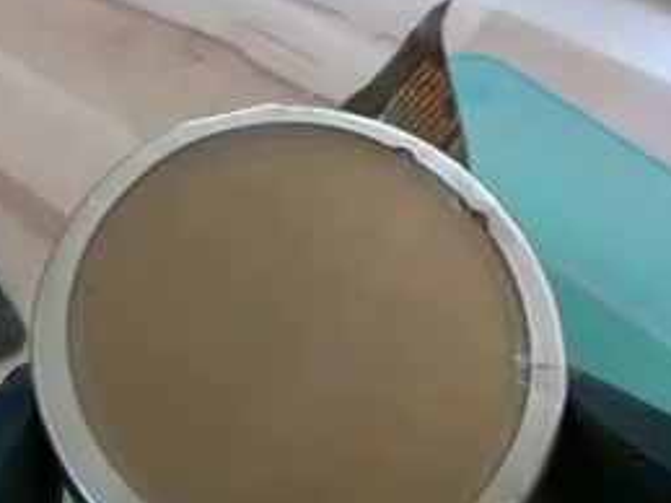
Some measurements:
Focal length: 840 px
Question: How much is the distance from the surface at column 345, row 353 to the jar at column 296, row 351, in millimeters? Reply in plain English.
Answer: Approximately 5mm.

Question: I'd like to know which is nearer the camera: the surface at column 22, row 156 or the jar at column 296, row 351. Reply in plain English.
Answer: The closer one is the jar at column 296, row 351.

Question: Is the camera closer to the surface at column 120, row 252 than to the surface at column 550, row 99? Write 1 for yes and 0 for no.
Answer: 1

